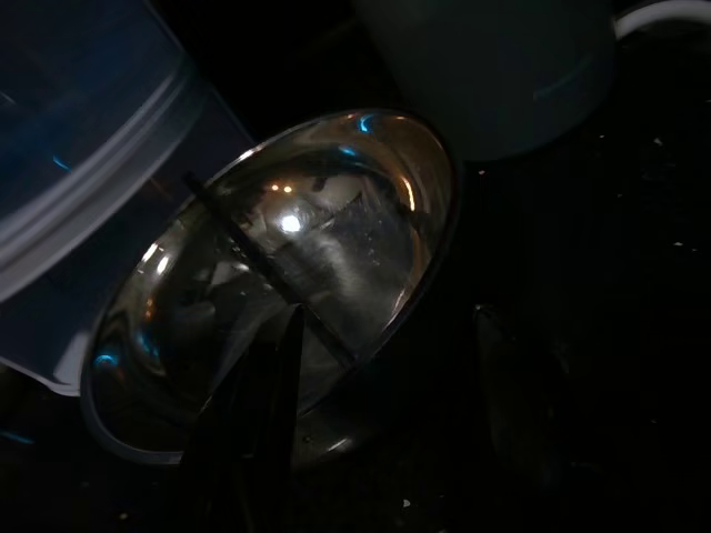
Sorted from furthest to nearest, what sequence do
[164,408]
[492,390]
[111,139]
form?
[111,139]
[164,408]
[492,390]

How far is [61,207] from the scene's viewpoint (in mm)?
201

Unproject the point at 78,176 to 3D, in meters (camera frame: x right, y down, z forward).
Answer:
(-0.129, -0.042, 0.204)

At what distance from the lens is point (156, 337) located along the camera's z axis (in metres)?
0.20

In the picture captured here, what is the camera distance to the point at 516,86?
0.22 metres

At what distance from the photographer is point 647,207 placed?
193 millimetres

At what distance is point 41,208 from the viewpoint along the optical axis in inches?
7.94

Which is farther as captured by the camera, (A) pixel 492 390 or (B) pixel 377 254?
(B) pixel 377 254

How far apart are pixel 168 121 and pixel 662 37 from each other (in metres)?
0.28

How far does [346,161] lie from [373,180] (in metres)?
0.02

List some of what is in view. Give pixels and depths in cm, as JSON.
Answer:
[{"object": "steel bowl", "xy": [347, 258], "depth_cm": 20.3}]

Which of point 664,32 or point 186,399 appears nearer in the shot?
point 186,399

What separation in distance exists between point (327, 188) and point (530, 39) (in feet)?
0.37

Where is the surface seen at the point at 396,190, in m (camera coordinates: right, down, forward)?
(0.017, -0.033, 0.193)

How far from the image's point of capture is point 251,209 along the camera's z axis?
22.5 centimetres

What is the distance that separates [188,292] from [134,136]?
3.11 inches

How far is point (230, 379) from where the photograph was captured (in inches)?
3.16

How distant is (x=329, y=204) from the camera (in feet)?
0.71
